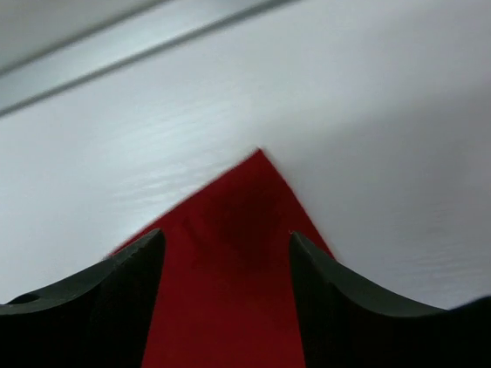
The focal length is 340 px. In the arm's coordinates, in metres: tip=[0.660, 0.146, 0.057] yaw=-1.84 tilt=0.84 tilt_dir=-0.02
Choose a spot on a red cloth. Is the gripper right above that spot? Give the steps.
Red cloth: pixel (224, 347)
Where the gripper would land: (241, 228)
Offset right in the picture ≈ -0.008 m
Offset up in the picture ≈ -0.064 m
Picture right, in the arm's axes = (cos(yaw), sin(yaw)) = (cos(-1.84), sin(-1.84)) = (-0.266, -0.964)
Picture up, in the arm's axes = (-sin(yaw), cos(yaw)) = (0.964, -0.266)
Move = offset right × picture right + offset up × picture up = -0.008 × (-0.266, -0.964) + (-0.064) × (0.964, -0.266) = (-0.060, 0.025) m
Goal = tip + move = (0.660, 0.146) + (-0.060, 0.025) = (0.600, 0.171) m
Length of the move = √((-0.060)² + 0.025²) = 0.065 m
Lined up (within 0.02 m)? 0.065 ≥ 0.02, so no
